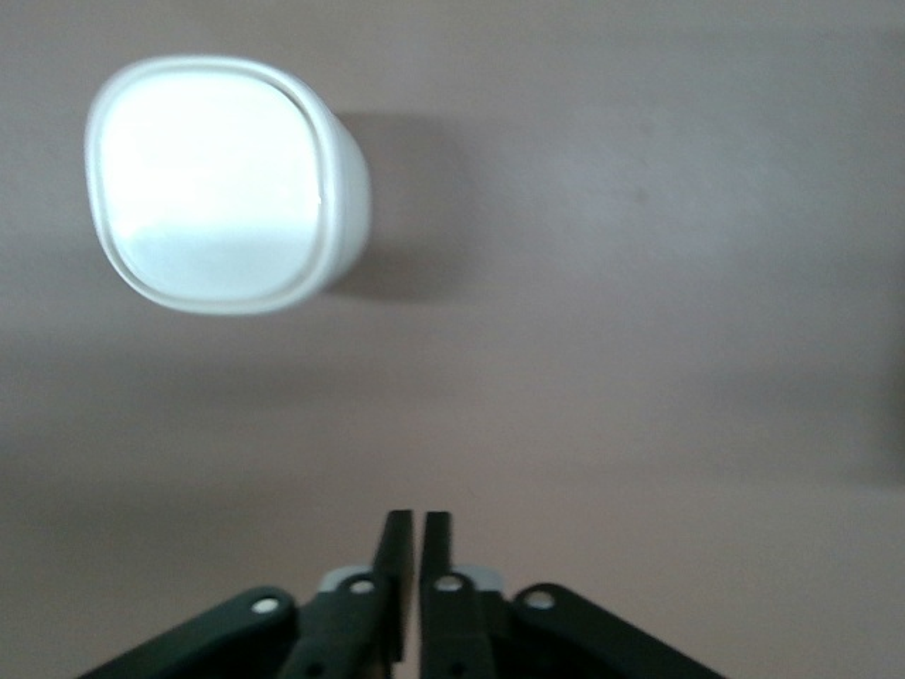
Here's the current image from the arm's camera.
Input: Ignore everything else; how wide is the lid near (202, 144)? Answer in m. Digits only.
Output: 0.122
